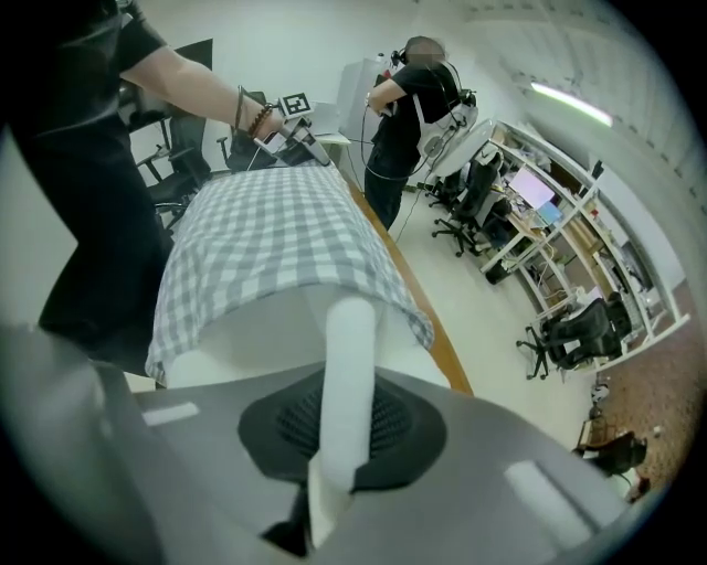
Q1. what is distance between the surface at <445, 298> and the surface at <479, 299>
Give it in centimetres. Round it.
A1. roughly 45 cm

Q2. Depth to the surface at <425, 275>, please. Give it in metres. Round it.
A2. roughly 1.42 m

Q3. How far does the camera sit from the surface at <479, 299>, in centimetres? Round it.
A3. roughly 140 cm

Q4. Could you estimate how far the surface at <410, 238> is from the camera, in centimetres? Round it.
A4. roughly 165 cm

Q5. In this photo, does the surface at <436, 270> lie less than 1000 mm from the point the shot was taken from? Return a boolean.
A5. false

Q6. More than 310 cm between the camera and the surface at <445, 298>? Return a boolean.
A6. false

